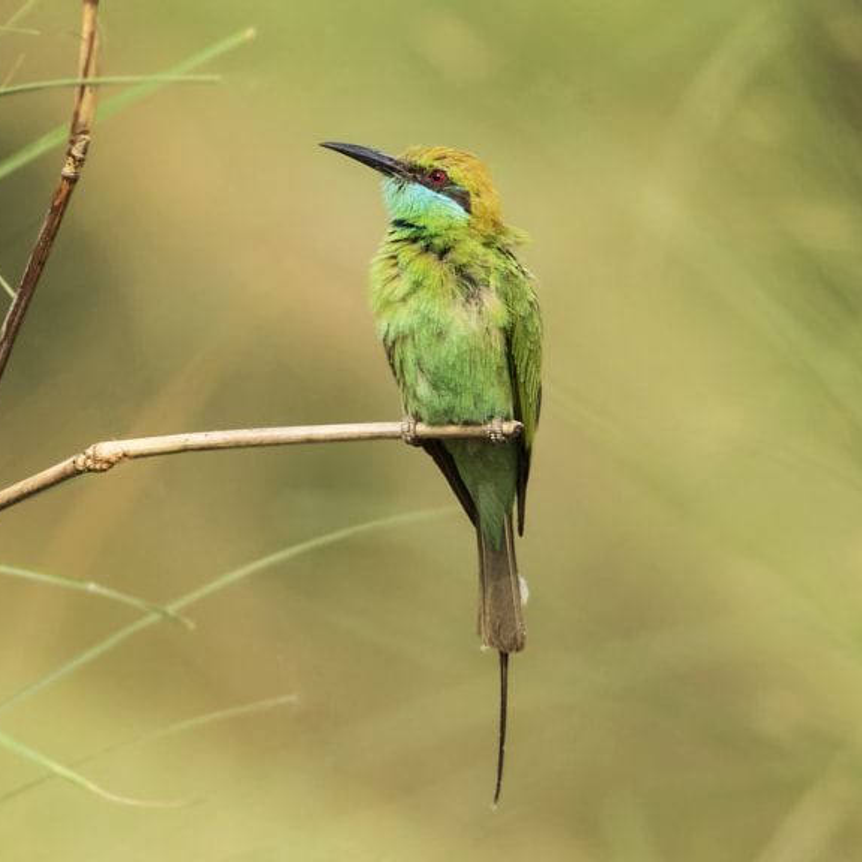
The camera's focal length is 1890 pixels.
Q1. The bird, length end to end?
A1. 20 centimetres

Q2. Determine whether the bird is narrower than 8.9 centimetres. True or false?
A2. true

Q3. How far does the camera sit from the bird?
A3. 57 centimetres

